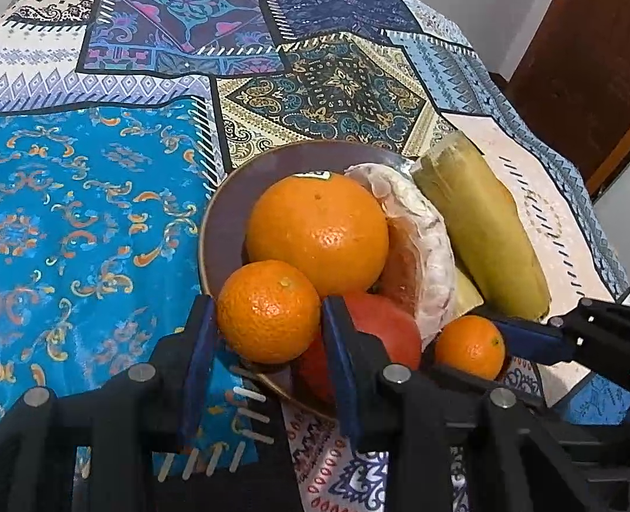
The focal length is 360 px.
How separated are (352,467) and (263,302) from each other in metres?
0.097

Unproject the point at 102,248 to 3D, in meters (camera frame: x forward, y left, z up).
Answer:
(0.162, 0.108, 0.002)

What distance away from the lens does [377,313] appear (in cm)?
13.8

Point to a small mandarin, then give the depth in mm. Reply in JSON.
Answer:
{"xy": [268, 311], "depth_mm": 119}

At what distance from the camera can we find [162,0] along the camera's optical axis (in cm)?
29.6

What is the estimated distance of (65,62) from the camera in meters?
0.223

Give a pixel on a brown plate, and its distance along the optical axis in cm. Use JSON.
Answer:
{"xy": [221, 217], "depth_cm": 18.5}

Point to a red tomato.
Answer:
(379, 325)

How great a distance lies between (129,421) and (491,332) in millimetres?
141

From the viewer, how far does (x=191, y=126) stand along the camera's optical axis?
0.230 metres

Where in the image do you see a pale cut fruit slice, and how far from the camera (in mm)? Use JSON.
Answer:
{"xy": [423, 246], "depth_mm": 154}

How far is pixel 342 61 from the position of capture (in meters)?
0.315

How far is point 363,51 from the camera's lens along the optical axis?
343 mm

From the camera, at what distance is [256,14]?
353mm

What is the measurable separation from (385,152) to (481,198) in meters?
0.111

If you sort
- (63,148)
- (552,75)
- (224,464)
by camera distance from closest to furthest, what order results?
(224,464)
(63,148)
(552,75)

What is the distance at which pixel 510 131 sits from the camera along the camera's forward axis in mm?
386

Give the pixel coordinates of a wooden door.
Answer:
[623, 12]

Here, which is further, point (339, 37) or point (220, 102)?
point (339, 37)

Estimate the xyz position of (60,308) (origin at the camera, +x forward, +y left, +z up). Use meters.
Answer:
(0.140, 0.119, -0.029)

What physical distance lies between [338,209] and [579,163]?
6.598ft

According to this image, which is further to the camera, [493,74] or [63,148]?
[493,74]
